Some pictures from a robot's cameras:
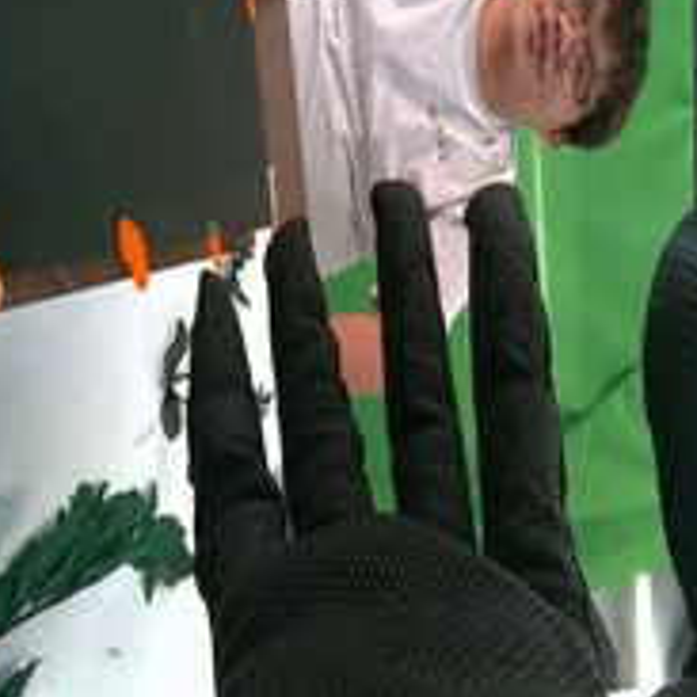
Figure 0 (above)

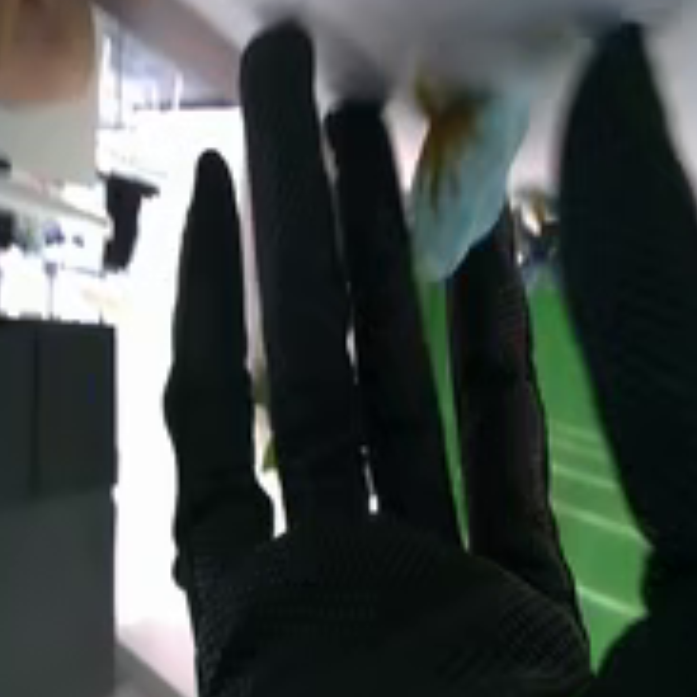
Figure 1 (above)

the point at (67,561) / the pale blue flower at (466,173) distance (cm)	72.1
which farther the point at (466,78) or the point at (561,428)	point at (561,428)
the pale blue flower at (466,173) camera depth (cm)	10.4
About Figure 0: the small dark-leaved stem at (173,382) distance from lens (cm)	23.5
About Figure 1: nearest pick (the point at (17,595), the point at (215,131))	point at (17,595)
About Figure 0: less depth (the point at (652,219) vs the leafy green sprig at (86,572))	leafy green sprig at (86,572)
